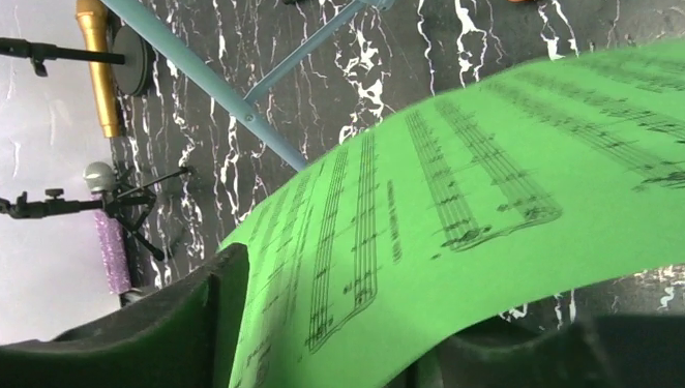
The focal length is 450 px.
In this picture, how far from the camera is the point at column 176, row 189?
671 millimetres
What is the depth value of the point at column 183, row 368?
95 millimetres
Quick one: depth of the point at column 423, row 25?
371 millimetres
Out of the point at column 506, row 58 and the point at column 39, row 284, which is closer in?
the point at column 506, row 58
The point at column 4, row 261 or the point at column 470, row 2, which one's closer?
the point at column 470, row 2
